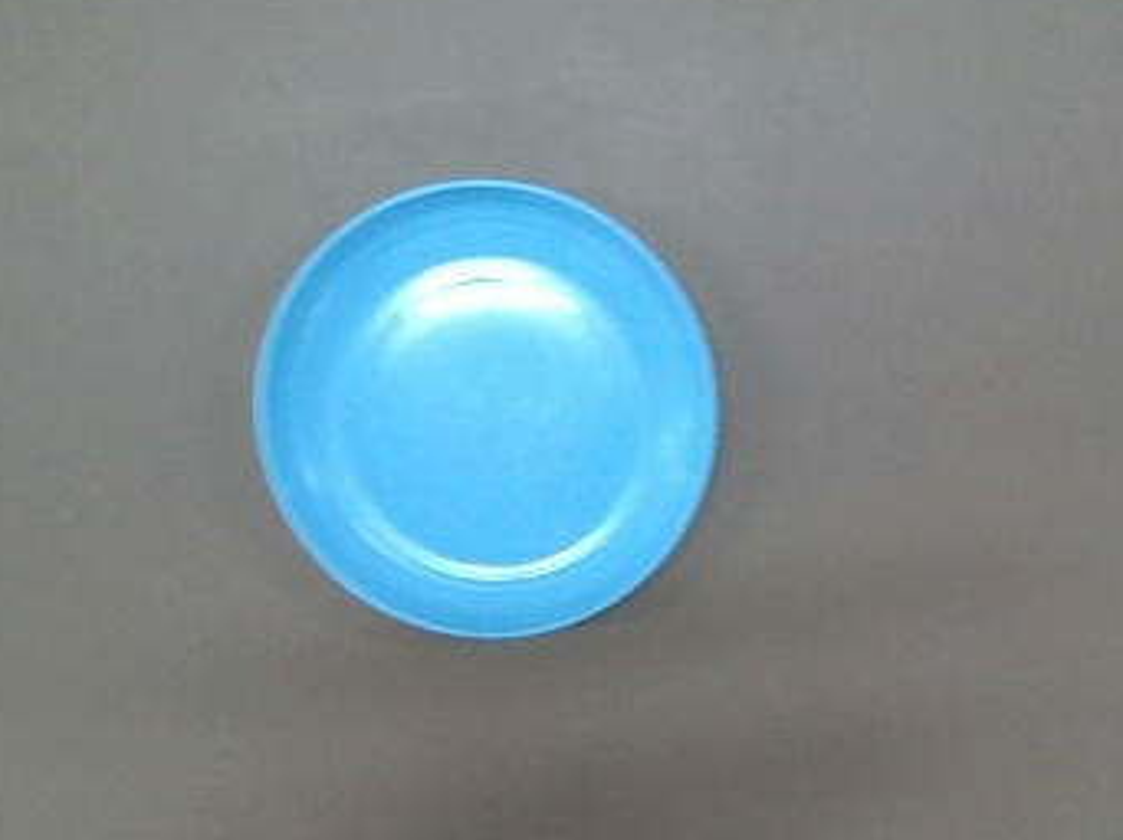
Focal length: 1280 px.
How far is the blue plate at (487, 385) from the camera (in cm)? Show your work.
Real size ~ 20.0 cm
Opposite edges: (254, 408), (717, 408)
Size in the image = 717 - 254 = 463 px
Distance = focal length * real size / size in the image = 1280 * 20.0 / 463 = 55.3 cm
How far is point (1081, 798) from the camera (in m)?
0.629
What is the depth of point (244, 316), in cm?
55.9
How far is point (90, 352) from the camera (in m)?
0.559
